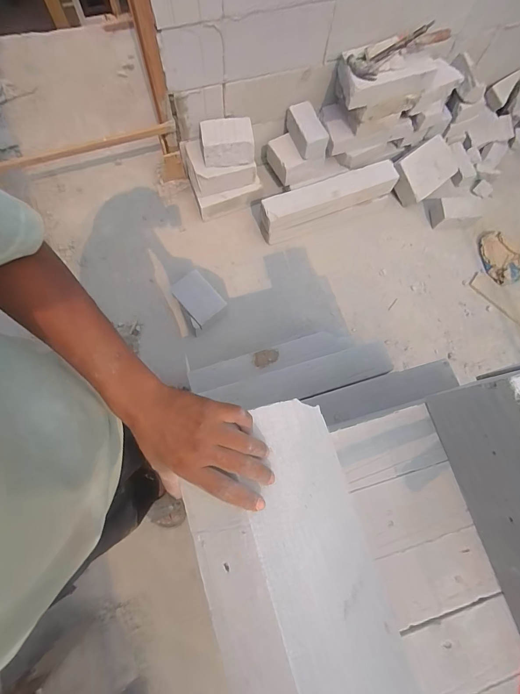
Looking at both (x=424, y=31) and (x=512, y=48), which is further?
(x=512, y=48)

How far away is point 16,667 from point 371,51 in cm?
230.0

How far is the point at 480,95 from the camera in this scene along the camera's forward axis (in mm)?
1500

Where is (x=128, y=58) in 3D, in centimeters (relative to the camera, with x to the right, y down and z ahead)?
(-67.1, -147.2, 178.3)

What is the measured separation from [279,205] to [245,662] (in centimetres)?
138.8

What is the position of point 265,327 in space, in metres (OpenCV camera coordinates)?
(0.025, -0.079, 1.455)

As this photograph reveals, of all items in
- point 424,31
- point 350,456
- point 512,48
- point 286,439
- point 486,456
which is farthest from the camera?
point 512,48

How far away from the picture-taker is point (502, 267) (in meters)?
1.552

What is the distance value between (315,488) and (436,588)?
0.294 m

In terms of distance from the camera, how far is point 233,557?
1.179 feet

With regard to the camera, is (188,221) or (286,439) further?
(188,221)

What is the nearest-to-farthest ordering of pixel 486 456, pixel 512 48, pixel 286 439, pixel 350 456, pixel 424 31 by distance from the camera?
pixel 286 439
pixel 486 456
pixel 350 456
pixel 424 31
pixel 512 48

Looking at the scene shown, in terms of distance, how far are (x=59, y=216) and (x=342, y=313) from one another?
1.320 meters

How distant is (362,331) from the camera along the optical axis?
1476 millimetres

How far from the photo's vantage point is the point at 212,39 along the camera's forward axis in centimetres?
112.6

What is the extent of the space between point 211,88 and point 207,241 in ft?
1.802

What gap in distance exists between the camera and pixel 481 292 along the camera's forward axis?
1.546 m

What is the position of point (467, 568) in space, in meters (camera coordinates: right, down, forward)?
(0.320, 0.341, 0.539)

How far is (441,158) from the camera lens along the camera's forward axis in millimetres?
1610

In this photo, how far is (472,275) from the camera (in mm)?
1552

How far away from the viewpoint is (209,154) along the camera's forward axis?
137.0cm

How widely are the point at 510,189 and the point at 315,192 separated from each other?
1032 millimetres

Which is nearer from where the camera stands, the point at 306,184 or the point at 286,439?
the point at 286,439
